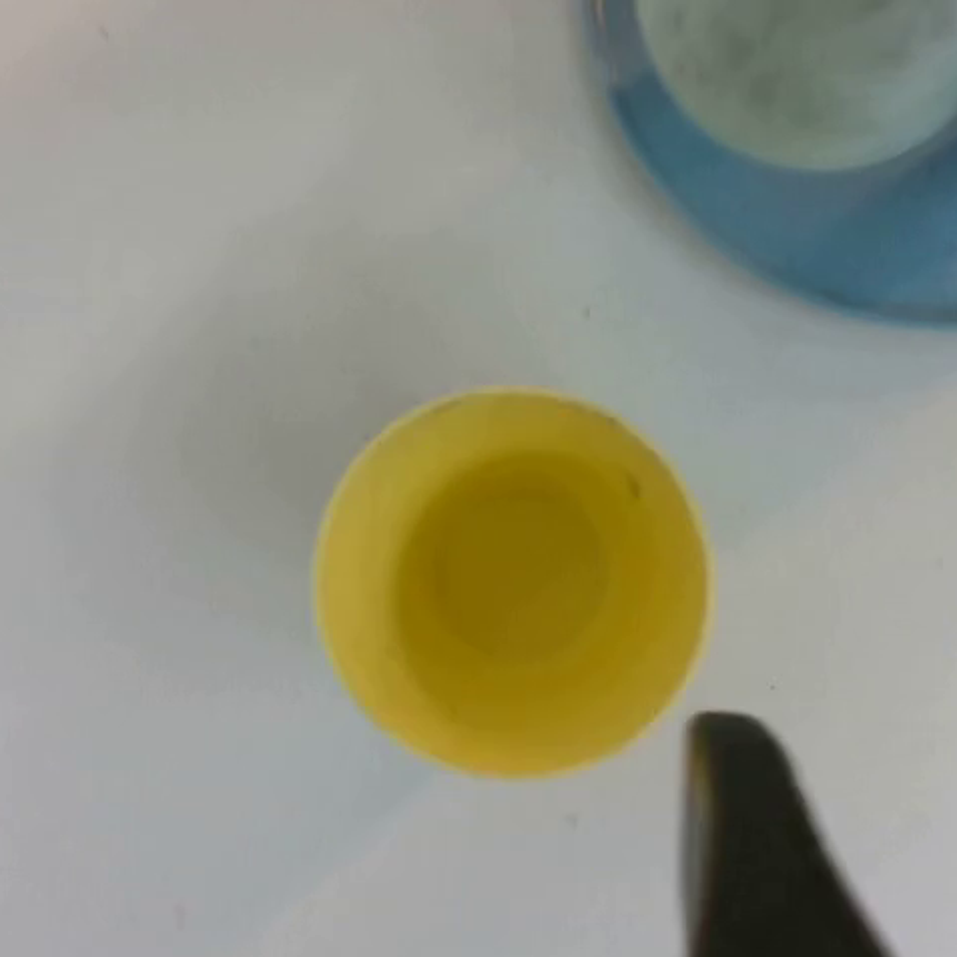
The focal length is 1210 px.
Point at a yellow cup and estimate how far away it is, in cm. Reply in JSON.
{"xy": [512, 566], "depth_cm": 31.2}
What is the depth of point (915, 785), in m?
0.314
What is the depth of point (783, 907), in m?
0.079
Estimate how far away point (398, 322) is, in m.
0.325
